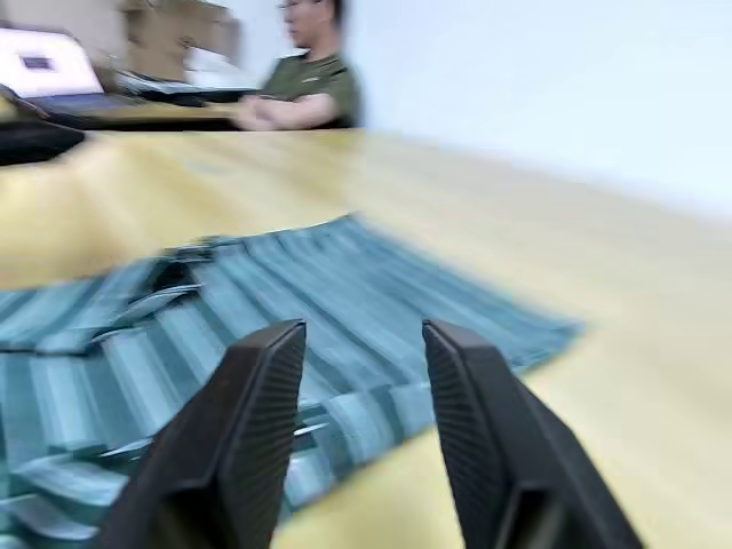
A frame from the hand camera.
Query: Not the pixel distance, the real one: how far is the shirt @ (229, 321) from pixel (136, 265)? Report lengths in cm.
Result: roughly 11.6 cm
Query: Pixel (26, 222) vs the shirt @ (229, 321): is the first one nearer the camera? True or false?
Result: False
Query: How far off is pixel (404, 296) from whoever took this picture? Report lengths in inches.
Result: I'd say 11.6 in.
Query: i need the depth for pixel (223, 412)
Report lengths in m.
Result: It's roughly 0.061 m from the lens.
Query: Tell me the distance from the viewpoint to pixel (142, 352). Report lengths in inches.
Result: About 8.3 in from the camera.
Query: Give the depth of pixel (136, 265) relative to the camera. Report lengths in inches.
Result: Close to 11.4 in.
